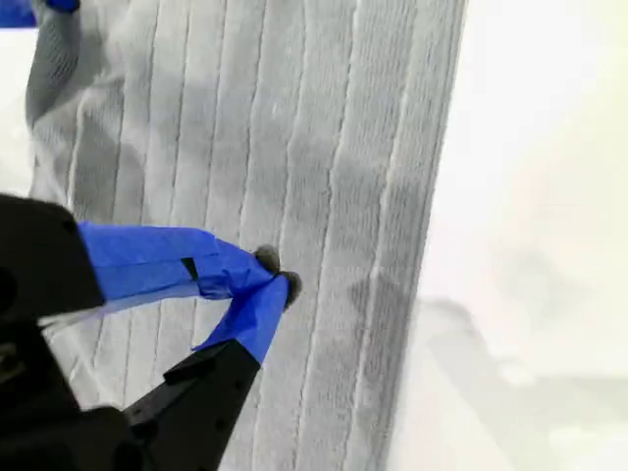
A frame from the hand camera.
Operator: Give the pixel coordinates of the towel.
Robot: 294,147
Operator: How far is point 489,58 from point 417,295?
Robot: About 8.5 centimetres.
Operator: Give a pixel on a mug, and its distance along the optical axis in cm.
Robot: Not in this picture.
